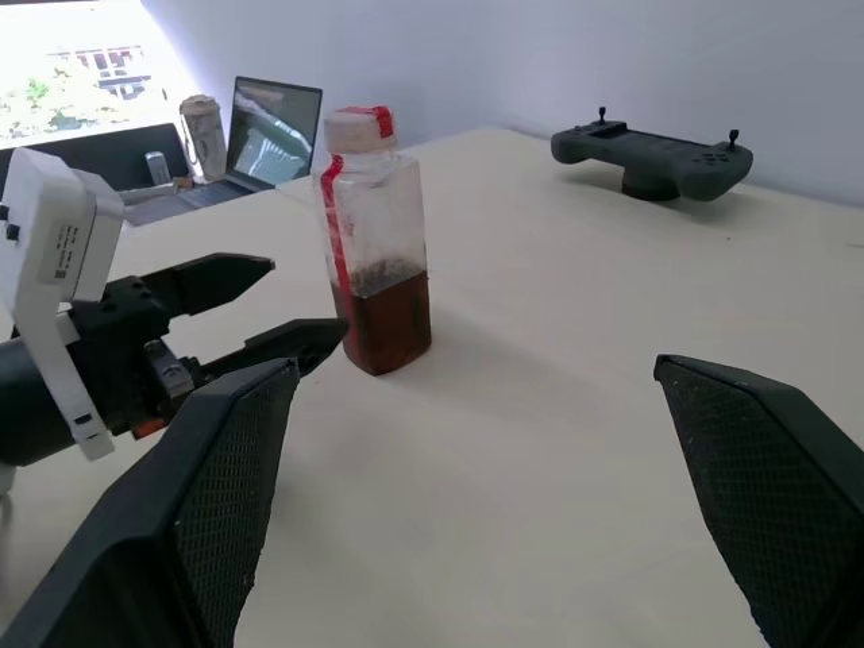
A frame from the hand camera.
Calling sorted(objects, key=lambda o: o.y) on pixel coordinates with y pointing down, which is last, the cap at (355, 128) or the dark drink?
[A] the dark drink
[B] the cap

[A] the dark drink

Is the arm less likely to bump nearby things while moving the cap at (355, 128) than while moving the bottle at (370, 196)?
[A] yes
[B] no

[A] yes

